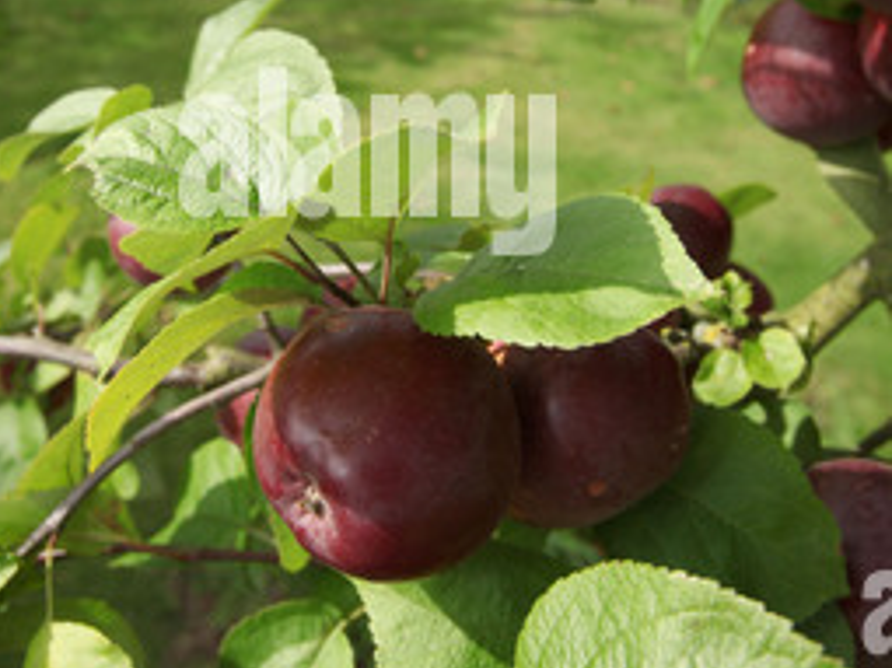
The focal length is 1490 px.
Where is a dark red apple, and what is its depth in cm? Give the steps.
Position in the image: (386, 442)
Opposite edges: (302, 330), (466, 554)
Size in the image = √((466 − 302)² + (554 − 330)²) = 278 px
True size ≈ 7.1 cm
Distance from the camera = focal length × true size ÷ size in the image = 1490 × 7.1 ÷ 278 = 38.1 cm
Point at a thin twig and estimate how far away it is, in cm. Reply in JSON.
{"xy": [71, 508], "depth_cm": 45.8}
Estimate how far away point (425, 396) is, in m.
0.381
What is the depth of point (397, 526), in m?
0.377
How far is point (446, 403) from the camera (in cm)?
38.1
